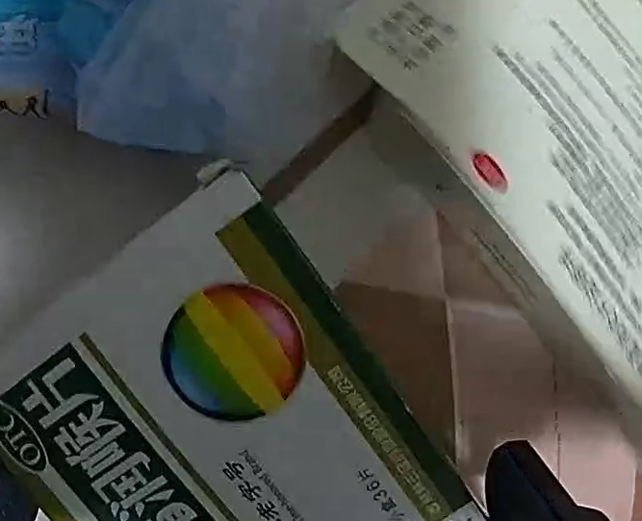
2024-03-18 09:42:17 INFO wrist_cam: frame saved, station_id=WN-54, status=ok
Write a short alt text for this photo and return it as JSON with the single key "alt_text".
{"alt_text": "Two printed cartons, one with a rainbow-striped circle, near a blue plastic package above a tiled floor"}
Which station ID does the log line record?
WN-54
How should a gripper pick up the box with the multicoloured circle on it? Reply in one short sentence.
Grip it gently by two opposite sides so the thin carton isn't crushed.
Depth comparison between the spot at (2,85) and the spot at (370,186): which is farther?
The spot at (370,186), it's more distant.
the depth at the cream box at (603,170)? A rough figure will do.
It's about 10 centimetres away.
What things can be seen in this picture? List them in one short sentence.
There is a white and green box with a rainbow-striped circle, a pale box with a small red oval, a blue plastic package, a grey surface and a tiled floor.
